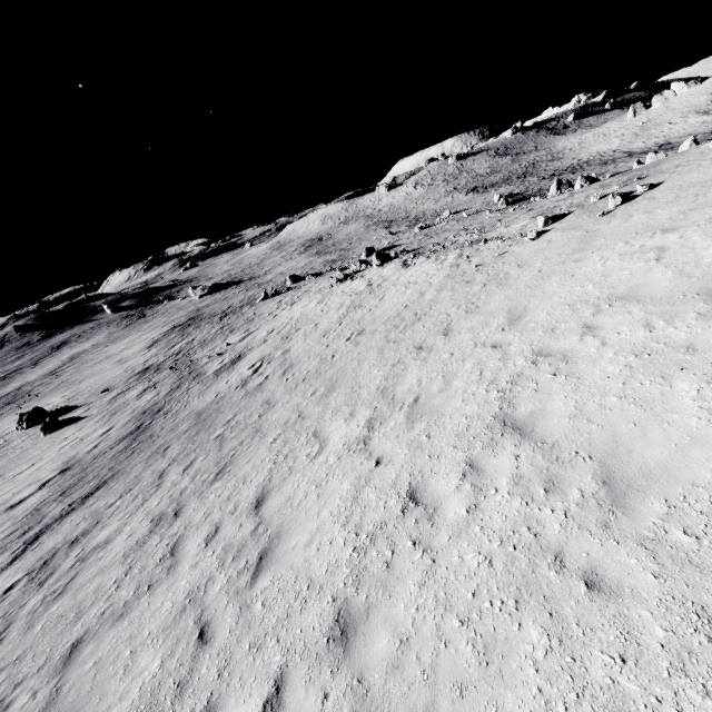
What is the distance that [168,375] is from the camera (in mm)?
24406

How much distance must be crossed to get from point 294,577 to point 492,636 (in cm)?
334

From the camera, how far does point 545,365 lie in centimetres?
734

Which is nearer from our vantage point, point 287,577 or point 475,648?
point 475,648

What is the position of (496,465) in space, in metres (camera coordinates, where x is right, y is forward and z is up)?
(2.32, 5.88, -1.81)

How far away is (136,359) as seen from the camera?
36.2 meters

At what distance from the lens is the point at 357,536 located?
6.11 metres

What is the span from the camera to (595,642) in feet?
11.5

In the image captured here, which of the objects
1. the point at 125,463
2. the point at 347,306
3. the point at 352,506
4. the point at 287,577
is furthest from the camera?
the point at 347,306

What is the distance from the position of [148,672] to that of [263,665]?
2.28 m

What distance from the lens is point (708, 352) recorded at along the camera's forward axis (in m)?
5.51

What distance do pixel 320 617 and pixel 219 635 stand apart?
1903 millimetres

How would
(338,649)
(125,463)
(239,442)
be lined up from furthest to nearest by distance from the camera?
(125,463) → (239,442) → (338,649)

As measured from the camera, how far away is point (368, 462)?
7.63 meters

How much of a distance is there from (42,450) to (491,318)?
23737 mm

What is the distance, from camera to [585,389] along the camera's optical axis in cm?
623

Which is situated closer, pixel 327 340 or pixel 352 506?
pixel 352 506

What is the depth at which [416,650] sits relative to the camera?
14.0 ft

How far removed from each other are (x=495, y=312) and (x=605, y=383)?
4755mm

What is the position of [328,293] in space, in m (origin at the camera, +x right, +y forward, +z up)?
(-2.19, 28.55, 5.04)

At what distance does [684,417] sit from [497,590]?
11.5 feet

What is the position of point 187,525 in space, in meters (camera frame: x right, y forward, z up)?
(-4.13, 8.72, -4.16)

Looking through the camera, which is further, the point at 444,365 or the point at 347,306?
the point at 347,306
